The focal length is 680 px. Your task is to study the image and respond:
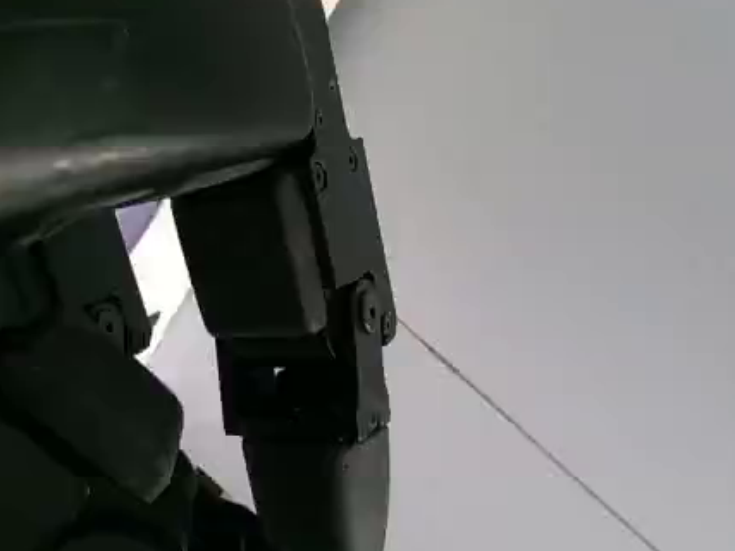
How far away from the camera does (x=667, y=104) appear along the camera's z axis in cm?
49.2

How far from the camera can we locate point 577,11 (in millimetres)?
488

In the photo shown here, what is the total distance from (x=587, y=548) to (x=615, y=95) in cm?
40.6

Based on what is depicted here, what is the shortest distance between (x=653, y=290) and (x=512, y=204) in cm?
12.7

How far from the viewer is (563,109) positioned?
20.16 inches

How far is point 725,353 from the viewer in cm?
53.7

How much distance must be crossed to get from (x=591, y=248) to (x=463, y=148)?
0.126 m

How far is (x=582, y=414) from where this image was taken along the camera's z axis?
0.590 m

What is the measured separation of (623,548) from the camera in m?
0.619

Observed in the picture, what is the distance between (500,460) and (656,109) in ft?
1.074

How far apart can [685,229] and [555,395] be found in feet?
0.568

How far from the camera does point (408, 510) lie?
67.6 cm

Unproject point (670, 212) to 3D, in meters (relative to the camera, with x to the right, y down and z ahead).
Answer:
(0.222, -0.046, 0.514)

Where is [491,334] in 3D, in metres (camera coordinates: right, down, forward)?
(0.106, 0.052, 0.590)

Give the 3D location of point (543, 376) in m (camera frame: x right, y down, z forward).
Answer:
(0.150, 0.087, 0.589)

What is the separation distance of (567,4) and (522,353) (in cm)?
27.5

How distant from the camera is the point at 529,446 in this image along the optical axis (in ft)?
2.007

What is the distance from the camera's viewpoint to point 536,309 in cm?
57.0
